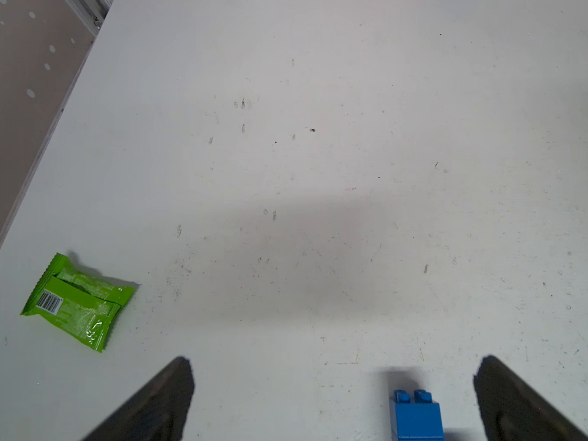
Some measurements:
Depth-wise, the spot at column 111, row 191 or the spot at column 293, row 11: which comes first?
spot at column 111, row 191
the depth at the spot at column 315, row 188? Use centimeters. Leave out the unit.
31.2
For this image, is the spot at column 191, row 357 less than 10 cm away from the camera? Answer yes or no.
no
